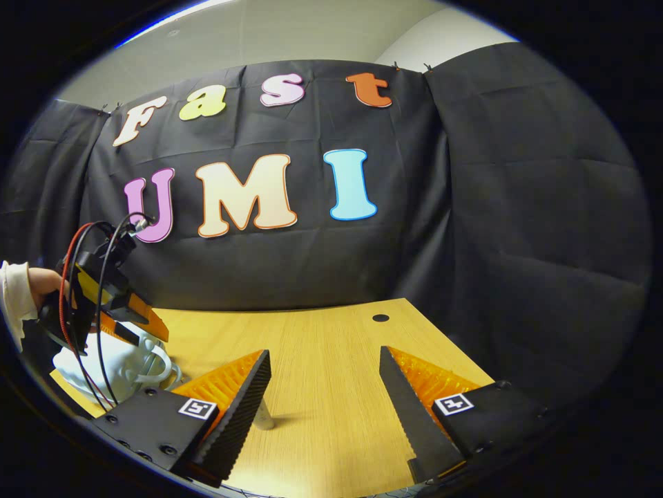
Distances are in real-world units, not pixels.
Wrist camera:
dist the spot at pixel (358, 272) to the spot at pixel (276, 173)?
About 52.6 cm.
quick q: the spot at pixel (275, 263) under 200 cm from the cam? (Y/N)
Y.
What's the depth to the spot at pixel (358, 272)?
About 83.2 cm.
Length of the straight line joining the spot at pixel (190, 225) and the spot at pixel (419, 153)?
About 98.2 cm.
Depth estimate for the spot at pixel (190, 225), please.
About 73.4 cm.
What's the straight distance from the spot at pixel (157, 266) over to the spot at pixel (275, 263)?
About 52.7 cm.
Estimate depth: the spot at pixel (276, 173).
About 77.9 cm.
